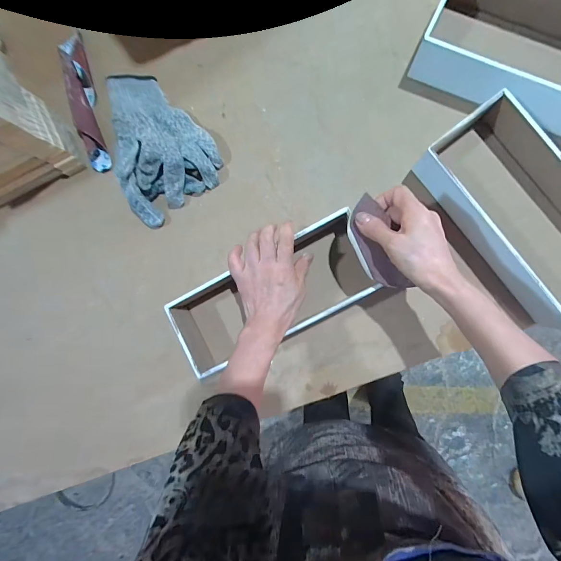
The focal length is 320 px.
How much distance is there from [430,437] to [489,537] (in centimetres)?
78.1

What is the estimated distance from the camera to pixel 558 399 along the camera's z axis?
9.16 inches

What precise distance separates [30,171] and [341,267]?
616mm

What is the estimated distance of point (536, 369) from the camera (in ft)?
0.814

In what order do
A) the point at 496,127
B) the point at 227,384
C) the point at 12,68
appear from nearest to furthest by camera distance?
1. the point at 227,384
2. the point at 496,127
3. the point at 12,68

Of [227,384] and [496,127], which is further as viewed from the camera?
[496,127]

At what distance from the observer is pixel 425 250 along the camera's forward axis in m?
0.295

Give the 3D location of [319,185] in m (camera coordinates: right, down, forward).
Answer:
(0.055, -0.134, 0.447)

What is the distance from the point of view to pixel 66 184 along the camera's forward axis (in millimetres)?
501

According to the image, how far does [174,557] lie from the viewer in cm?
20.7

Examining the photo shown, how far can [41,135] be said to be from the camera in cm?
41.6

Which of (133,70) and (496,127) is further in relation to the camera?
(133,70)

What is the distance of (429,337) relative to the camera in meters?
0.422

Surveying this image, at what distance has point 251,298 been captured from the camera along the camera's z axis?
1.232 feet

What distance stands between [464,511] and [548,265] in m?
0.347

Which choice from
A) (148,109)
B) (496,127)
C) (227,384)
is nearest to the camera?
(227,384)

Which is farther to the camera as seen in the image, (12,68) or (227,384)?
(12,68)

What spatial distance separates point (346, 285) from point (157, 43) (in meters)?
0.461

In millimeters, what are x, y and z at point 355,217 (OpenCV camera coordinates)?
(80, -66, 338)

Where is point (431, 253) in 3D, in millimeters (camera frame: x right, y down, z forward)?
(139, -25, 294)

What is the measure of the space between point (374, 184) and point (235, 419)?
344 mm

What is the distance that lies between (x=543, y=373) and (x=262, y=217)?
1.133 ft

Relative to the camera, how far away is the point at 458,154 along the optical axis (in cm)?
40.0
